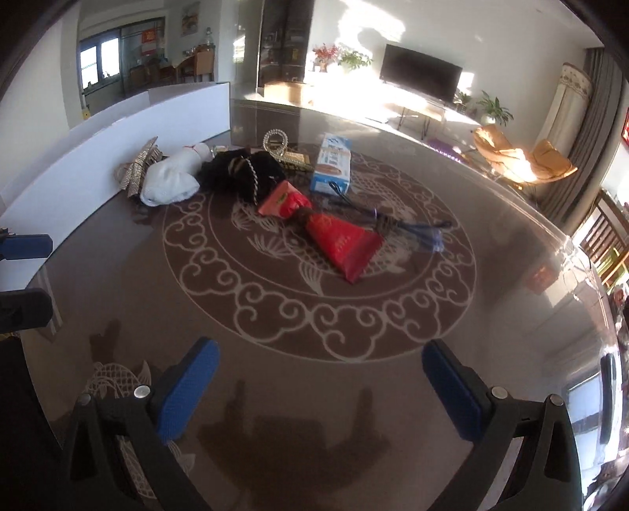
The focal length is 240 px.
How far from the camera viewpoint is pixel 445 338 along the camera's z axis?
0.161 metres

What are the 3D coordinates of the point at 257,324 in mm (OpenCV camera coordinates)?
(-41, 36, 153)

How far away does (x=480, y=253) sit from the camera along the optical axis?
232mm

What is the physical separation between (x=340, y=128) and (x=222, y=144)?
232mm

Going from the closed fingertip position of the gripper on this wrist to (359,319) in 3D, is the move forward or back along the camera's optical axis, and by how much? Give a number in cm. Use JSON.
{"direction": "forward", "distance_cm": 3.6}

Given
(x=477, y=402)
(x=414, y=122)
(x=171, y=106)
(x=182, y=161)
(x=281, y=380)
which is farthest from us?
(x=414, y=122)

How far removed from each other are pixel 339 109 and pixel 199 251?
117.48 inches

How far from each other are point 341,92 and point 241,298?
9.916 ft

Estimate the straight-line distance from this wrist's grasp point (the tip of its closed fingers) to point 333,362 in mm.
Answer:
27

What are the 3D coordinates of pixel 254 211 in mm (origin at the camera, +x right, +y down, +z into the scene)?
(-63, -57, 224)

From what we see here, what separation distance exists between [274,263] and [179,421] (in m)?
0.139

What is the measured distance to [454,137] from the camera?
2045 millimetres

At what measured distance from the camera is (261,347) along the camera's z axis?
0.473ft

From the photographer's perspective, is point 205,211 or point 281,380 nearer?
point 281,380

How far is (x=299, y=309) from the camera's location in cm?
16.4

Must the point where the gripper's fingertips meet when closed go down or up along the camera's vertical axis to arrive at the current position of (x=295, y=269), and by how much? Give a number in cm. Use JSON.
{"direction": "up", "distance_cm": 3.7}

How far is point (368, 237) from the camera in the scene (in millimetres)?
183

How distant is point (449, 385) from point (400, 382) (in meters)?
0.067

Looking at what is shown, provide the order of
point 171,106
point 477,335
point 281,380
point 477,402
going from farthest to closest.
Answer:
1. point 171,106
2. point 477,335
3. point 281,380
4. point 477,402

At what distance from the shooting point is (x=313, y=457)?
0.344 ft

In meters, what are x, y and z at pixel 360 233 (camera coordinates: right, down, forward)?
(0.032, -0.028, 0.185)

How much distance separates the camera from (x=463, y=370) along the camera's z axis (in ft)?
0.252

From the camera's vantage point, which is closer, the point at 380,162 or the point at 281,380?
the point at 281,380

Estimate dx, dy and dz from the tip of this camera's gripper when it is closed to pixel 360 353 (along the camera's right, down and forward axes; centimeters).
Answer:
(2.5, 1.8, 2.0)

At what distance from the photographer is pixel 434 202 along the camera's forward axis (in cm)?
28.1

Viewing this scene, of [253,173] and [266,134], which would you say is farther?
[266,134]

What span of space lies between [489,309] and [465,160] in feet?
7.355
